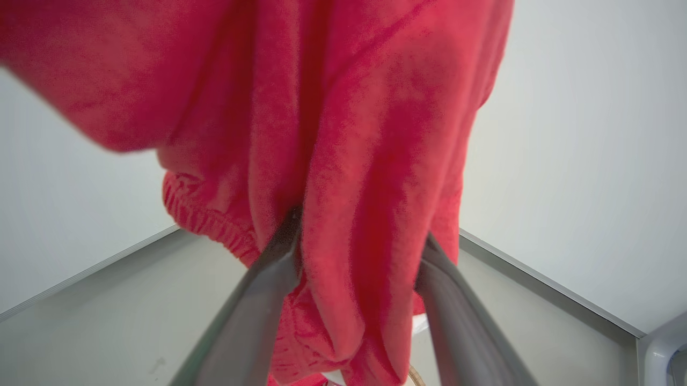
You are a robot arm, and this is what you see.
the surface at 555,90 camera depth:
44 cm
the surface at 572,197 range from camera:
49 cm
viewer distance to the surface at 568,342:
56 cm
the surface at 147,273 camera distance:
59 cm
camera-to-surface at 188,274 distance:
60 cm
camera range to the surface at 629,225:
45 cm
